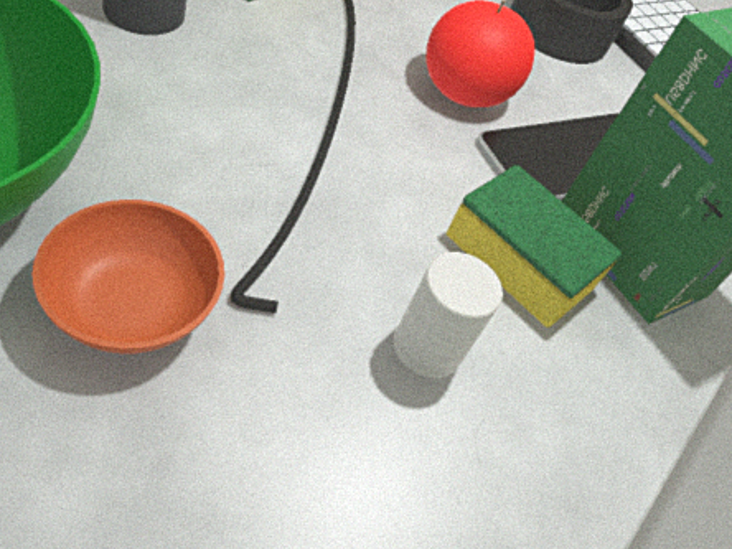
Which is closer to where the photo was taken from, the surface at (630, 279) or the surface at (571, 14)?
Answer: The surface at (630, 279).
Could you figure out which of the surface at (295, 154) and the surface at (660, 116) is farther away?
Answer: The surface at (295, 154).
Depth to the surface at (671, 284), please. In inches, please. A rough figure will do.
Answer: 18 inches.
how far away is the surface at (671, 284) from the surface at (660, 116)
In inches, please. A rough figure will do.
Answer: 4 inches.
From the camera's point of view, is the surface at (48, 310) more than 30 inches away?
Answer: No.
Is the surface at (559, 218) nearer than 11 inches to the camera or not?
Answer: No.
Between the surface at (630, 279) and the surface at (48, 310), what's the distance? In inches, please. A rough figure will do.
Answer: 13 inches.
The surface at (559, 218) is how far from the surface at (295, 154)? In inches, please. A rough figure will do.
Answer: 7 inches.
